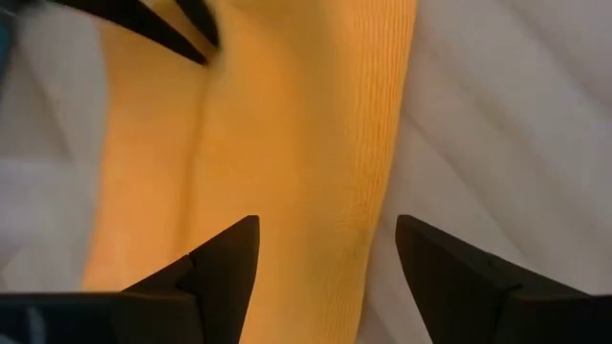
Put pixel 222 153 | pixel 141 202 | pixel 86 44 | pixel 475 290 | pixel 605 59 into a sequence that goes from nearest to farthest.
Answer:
pixel 475 290, pixel 605 59, pixel 222 153, pixel 141 202, pixel 86 44

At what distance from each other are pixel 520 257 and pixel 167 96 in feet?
0.657

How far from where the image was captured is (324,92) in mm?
148

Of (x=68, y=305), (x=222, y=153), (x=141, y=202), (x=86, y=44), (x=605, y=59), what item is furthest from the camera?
(x=86, y=44)

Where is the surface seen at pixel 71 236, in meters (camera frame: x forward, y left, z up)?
(0.232, 0.175, -0.047)

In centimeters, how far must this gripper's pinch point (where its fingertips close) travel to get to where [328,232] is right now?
4.3

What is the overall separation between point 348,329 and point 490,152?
104 mm

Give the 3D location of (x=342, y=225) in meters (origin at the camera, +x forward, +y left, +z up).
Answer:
(0.148, -0.019, -0.024)

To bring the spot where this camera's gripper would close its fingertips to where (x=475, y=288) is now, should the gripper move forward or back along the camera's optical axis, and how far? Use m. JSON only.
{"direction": "back", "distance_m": 0.042}

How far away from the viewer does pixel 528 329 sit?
54mm

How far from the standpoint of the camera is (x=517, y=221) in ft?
0.416

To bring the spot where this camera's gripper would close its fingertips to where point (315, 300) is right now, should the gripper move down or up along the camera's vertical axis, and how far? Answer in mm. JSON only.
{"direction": "down", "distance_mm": 45}

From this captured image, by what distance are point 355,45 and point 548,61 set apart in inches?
3.07

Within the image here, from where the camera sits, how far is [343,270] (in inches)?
5.87

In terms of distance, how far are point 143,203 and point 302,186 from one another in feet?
0.365

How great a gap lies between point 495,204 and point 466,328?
0.251 ft

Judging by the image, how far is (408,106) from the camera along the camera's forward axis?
143 mm

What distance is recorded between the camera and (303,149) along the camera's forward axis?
157 mm

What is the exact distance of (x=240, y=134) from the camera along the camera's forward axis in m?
0.172

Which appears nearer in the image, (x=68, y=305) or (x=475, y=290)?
(x=68, y=305)

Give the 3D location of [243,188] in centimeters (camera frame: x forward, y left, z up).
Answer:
(17.2, 3.3, -0.8)

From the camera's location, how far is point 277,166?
16.4 cm

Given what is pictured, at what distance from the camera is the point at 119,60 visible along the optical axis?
0.200m

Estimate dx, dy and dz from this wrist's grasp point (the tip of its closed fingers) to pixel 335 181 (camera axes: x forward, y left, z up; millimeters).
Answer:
(39, -5, 15)

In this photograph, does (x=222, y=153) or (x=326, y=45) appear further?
(x=222, y=153)

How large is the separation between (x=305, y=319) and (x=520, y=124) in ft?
0.436

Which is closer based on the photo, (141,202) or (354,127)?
(354,127)
